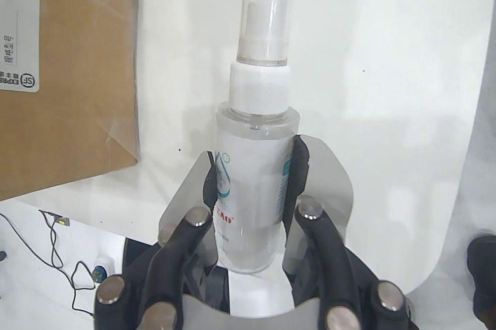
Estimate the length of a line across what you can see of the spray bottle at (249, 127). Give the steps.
Physical size ≈ 3.5 cm
Opposite edges: (215, 127), (297, 128)
Size in the image = √((297 - 215)² + (128 - 127)²) = 82 px
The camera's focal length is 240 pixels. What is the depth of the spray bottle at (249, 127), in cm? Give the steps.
Distance from the camera = focal length · physical size / size in the image = 240 · 3.5 / 82 = 10.2 cm
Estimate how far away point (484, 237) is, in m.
0.63
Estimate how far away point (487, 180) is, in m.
0.61
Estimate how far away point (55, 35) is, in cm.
12.8
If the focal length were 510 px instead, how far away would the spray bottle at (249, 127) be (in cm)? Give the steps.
Distance from the camera = focal length · physical size / size in the image = 510 · 3.5 / 82 = 21.8 cm
